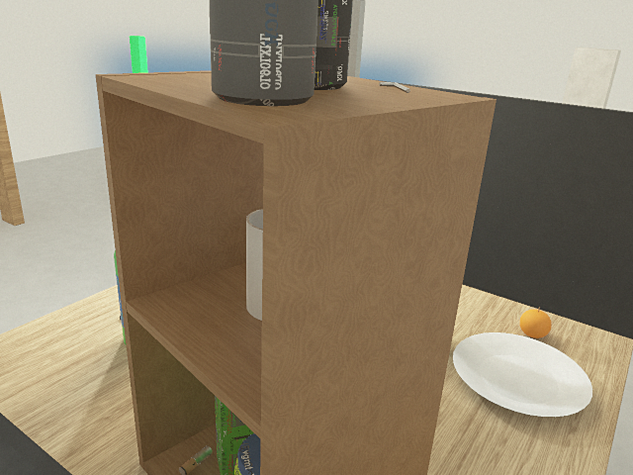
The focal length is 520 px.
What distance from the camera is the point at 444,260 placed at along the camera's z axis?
0.55 m

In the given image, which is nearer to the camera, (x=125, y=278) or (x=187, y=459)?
(x=125, y=278)

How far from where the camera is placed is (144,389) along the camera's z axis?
27.06 inches

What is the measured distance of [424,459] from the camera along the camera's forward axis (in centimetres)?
68.7

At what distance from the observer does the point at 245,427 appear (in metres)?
0.66

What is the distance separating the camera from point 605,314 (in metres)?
1.42

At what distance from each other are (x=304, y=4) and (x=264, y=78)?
6.2 centimetres

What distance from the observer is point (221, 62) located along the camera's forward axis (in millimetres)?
399

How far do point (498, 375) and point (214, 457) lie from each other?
0.54 m

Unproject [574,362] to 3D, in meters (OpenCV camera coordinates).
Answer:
(0.492, 0.239, 0.985)

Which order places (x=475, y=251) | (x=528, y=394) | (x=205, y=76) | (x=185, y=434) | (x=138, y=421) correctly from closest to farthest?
(x=205, y=76)
(x=138, y=421)
(x=185, y=434)
(x=528, y=394)
(x=475, y=251)

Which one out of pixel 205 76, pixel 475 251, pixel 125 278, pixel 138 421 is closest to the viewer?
pixel 205 76

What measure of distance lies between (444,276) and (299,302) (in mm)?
215

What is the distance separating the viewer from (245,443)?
599 mm

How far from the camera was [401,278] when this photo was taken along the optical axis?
49.8 cm

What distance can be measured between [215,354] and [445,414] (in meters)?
0.50

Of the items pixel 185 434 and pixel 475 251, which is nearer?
pixel 185 434

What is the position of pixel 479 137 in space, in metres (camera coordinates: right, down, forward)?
(0.162, -0.100, 0.512)

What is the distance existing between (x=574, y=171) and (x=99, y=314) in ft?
3.98

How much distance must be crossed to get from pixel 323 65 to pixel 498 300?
0.92m

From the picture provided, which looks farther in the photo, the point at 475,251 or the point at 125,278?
the point at 475,251

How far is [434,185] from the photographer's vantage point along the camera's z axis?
0.48 m

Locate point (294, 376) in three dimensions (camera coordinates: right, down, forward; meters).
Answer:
(-0.019, 0.116, 0.432)
